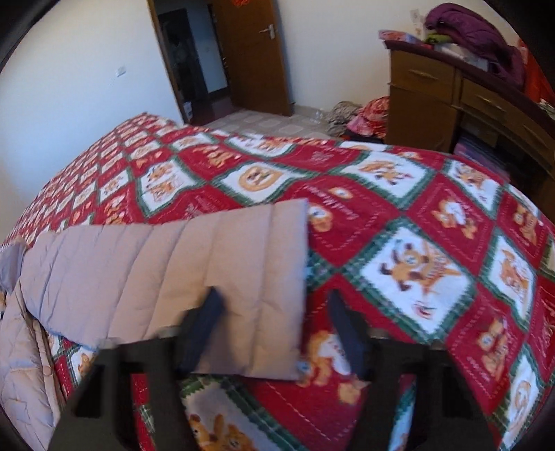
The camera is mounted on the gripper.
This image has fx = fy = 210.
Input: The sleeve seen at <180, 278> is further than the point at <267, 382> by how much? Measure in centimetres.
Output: Approximately 4.1cm
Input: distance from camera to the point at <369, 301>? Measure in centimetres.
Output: Approximately 13.4cm
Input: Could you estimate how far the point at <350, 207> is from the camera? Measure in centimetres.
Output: Approximately 19.0cm
